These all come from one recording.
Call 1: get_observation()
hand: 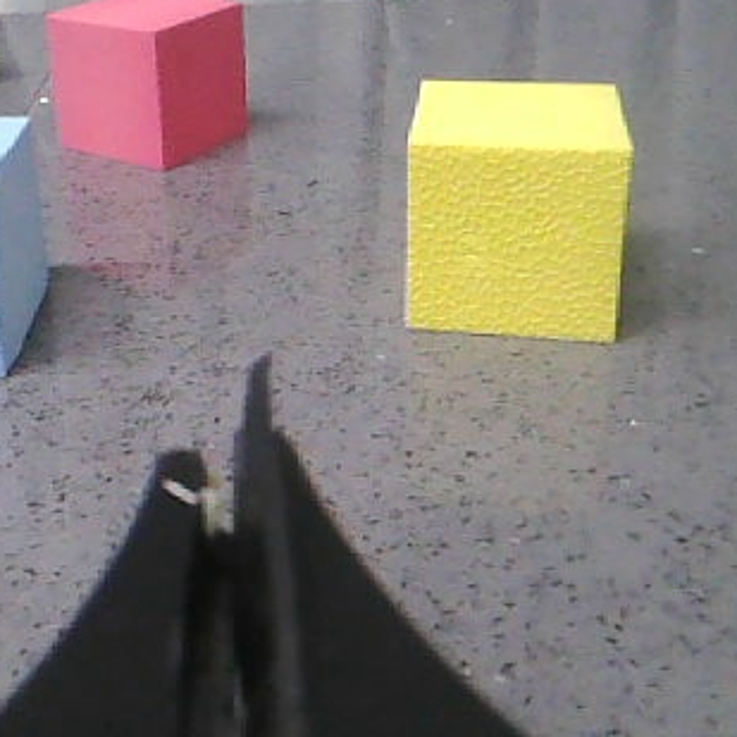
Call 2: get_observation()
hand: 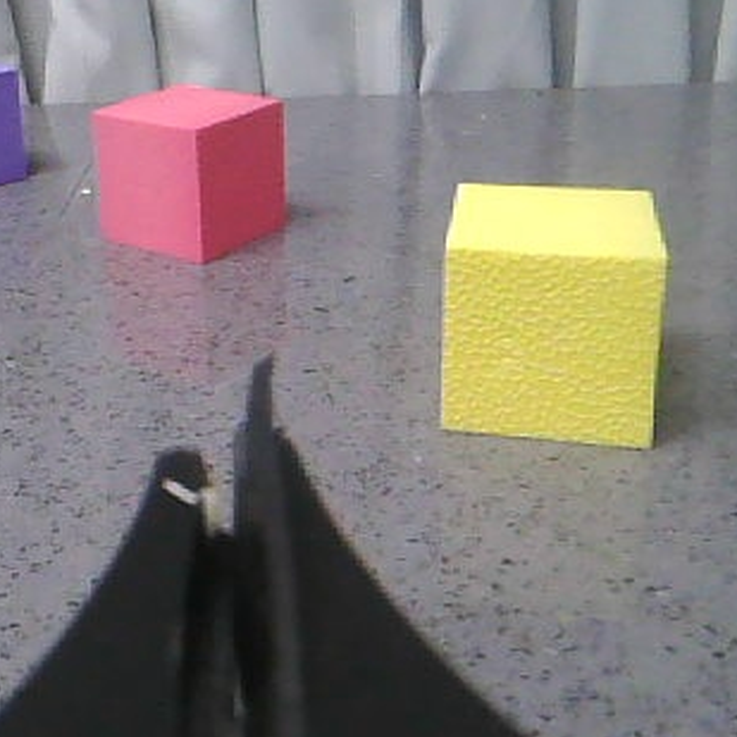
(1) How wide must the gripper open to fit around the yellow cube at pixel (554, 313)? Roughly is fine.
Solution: 59mm
